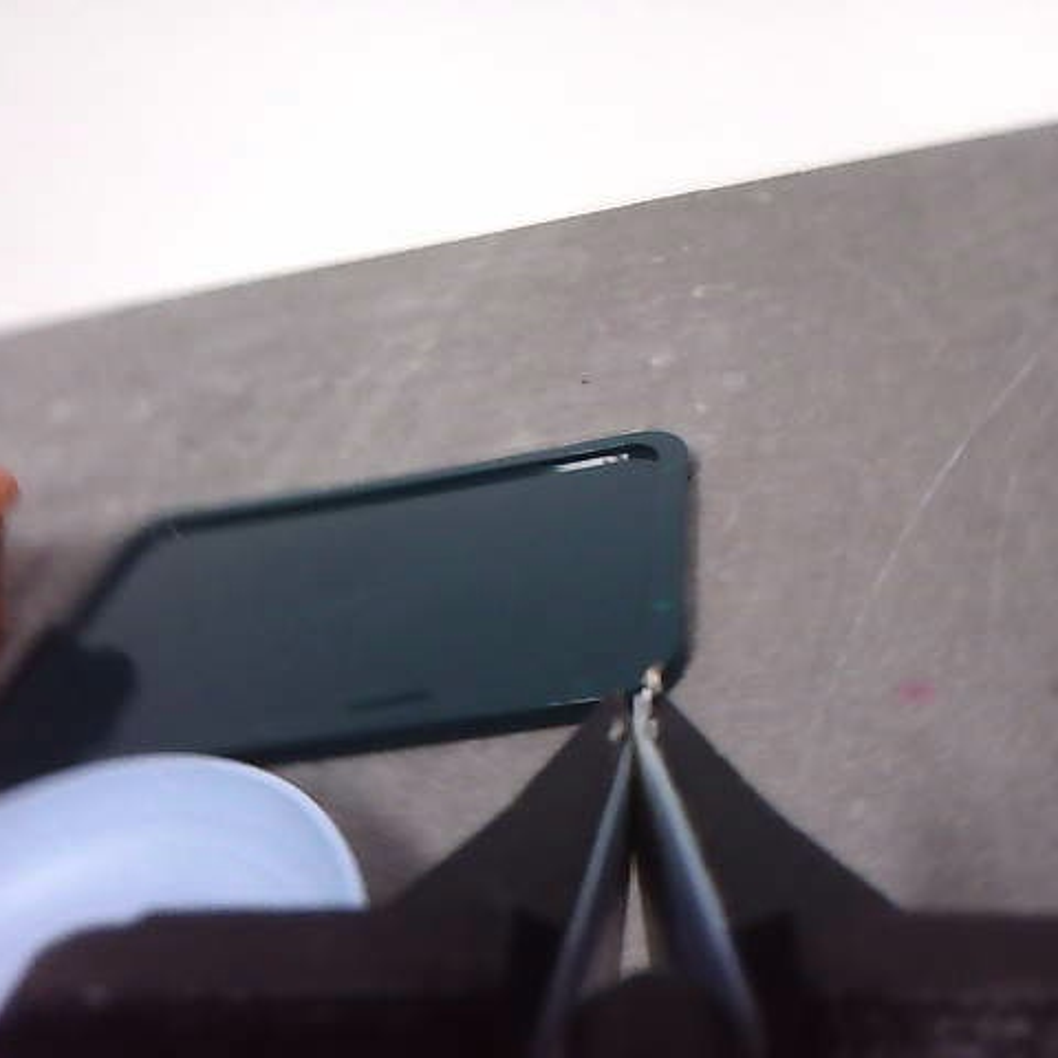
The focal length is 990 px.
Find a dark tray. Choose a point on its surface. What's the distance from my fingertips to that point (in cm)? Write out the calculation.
Where the fingertips would meet: pixel (642, 764), depth ≈ 12.3 cm
Dark tray: pixel (400, 598), depth ≈ 37.2 cm
Ahead = object depth - fingertip depth = 37.2 - 12.3 = 24.9 cm
Right of the fingertips ≈ -8.9 cm
Down from the fingertips ≈ -0.3 cm
Distance = √(ahead² + right² + down²) = √(24.9² + (-8.9)² + (-0.3)²) = 26.4 cm
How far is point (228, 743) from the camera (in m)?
0.33
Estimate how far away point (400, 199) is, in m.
0.76
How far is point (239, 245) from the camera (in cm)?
78.8
